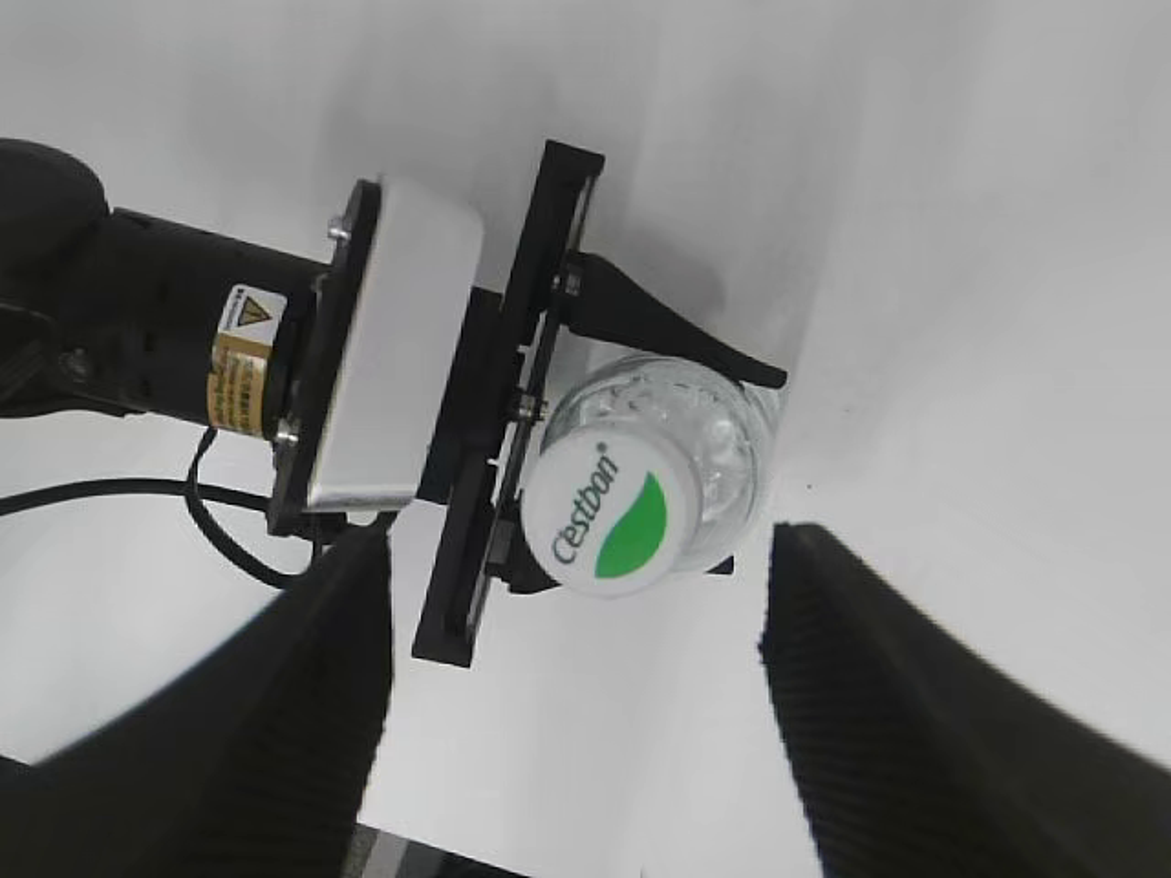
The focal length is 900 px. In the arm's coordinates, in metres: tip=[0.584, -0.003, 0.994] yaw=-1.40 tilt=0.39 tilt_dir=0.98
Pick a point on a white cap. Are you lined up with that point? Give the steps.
White cap: at (612, 502)
Going straight down, the gripper lands at: (636, 520)
Gap right in the picture ≈ -0.005 m
Gap up in the picture ≈ 0.003 m
Picture right, in the arm's axes = (cos(yaw), sin(yaw)) = (cos(-1.40), sin(-1.40)) = (0.170, -0.985)
Picture up, in the arm's axes = (-sin(yaw), cos(yaw)) = (0.985, 0.170)
Move = gap right * picture right + gap up * picture up = -0.005 * (0.170, -0.985) + 0.003 * (0.985, 0.170) = (0.002, 0.005) m
Goal = tip + move = (0.584, -0.003) + (0.002, 0.005) = (0.586, 0.002) m
Length of the move = sqrt(0.002^2 + 0.005^2) = 0.005 m
Lined up (within 0.02 m)? 0.005 < 0.02, so yes
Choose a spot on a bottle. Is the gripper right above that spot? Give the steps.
Bottle: at (648, 483)
Going straight down, the gripper lands at: (636, 520)
Gap right in the picture ≈ 0.002 m
Gap up in the picture ≈ 0.007 m
Picture right, in the arm's axes = (cos(yaw), sin(yaw)) = (cos(-1.40), sin(-1.40)) = (0.170, -0.985)
Picture up, in the arm's axes = (-sin(yaw), cos(yaw)) = (0.985, 0.170)
Move = gap right * picture right + gap up * picture up = 0.002 * (0.170, -0.985) + 0.007 * (0.985, 0.170) = (0.007, -0.001) m
Goal = tip + move = (0.584, -0.003) + (0.007, -0.001) = (0.591, -0.004) m
Length of the move = sqrt(0.007^2 + (-0.001)^2) = 0.007 m
Lined up (within 0.02 m)? 0.007 < 0.02, so yes
